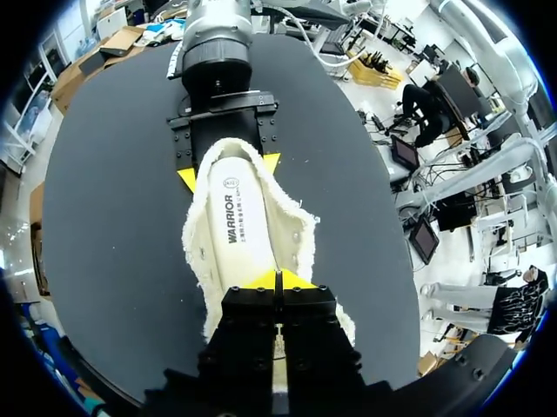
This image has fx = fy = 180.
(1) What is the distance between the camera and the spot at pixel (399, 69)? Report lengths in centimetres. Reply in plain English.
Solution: The spot at pixel (399, 69) sits 234.5 centimetres from the camera.
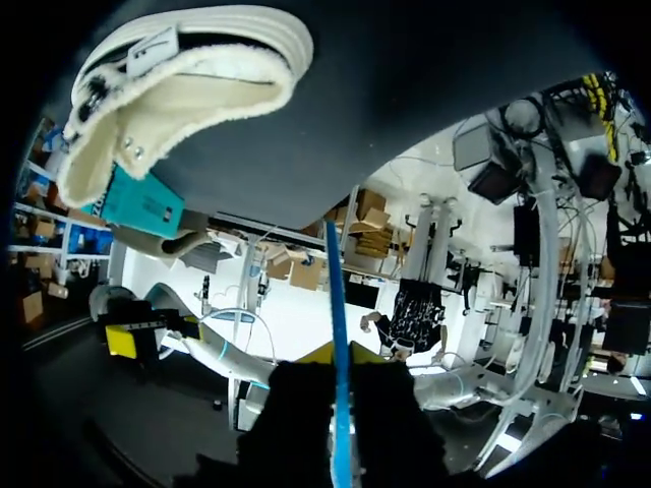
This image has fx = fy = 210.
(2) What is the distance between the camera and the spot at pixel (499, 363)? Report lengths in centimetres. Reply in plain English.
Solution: The spot at pixel (499, 363) sits 291.2 centimetres from the camera.
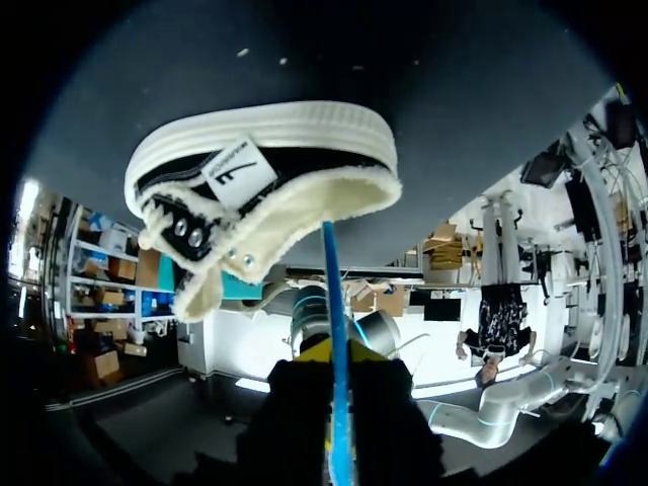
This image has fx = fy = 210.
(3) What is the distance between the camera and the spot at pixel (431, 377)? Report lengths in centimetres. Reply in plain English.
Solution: The spot at pixel (431, 377) sits 324.6 centimetres from the camera.
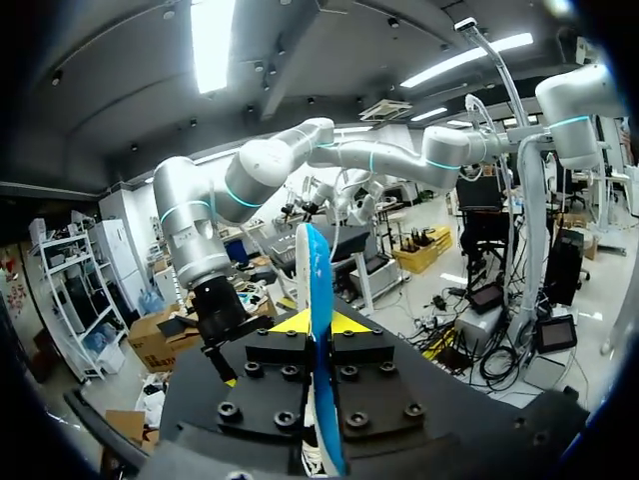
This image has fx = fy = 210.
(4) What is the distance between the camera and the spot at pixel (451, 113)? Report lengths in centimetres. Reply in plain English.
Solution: The spot at pixel (451, 113) sits 427.3 centimetres from the camera.
